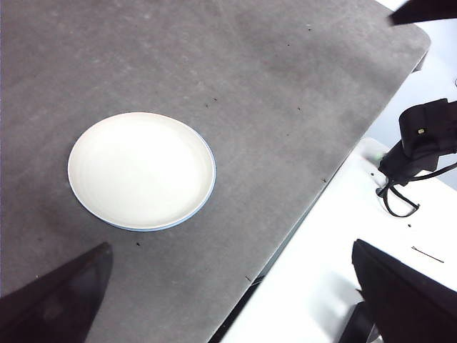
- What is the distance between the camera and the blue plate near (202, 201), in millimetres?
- 483 mm or so.
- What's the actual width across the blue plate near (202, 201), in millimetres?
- Maybe 212 mm.
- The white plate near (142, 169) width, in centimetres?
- 21.2 cm wide.
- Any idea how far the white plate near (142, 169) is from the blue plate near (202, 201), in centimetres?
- Roughly 10.7 cm.
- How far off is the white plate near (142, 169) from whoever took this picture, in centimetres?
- Roughly 50.2 cm.
